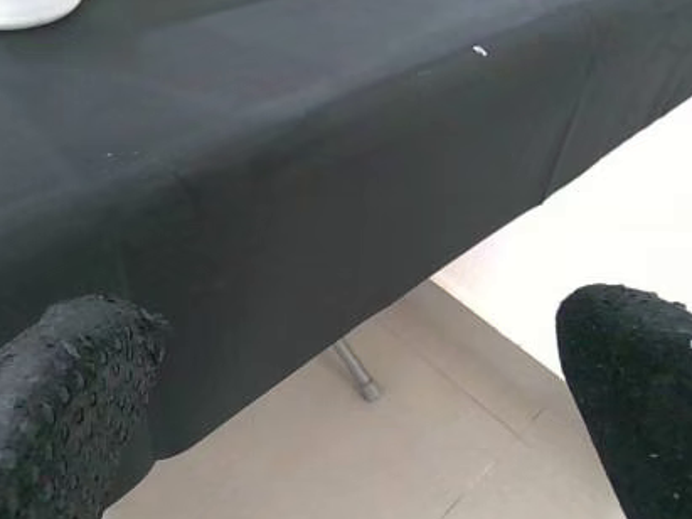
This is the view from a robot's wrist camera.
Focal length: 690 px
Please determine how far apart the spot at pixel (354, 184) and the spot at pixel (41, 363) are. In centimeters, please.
19.6 centimeters
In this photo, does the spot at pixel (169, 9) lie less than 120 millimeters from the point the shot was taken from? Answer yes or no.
no
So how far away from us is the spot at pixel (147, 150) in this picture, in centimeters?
20.0 centimeters
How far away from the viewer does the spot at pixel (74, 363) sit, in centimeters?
7.2 centimeters
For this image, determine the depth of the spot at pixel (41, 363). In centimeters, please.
7.0 centimeters
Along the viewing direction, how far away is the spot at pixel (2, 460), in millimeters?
58 millimeters
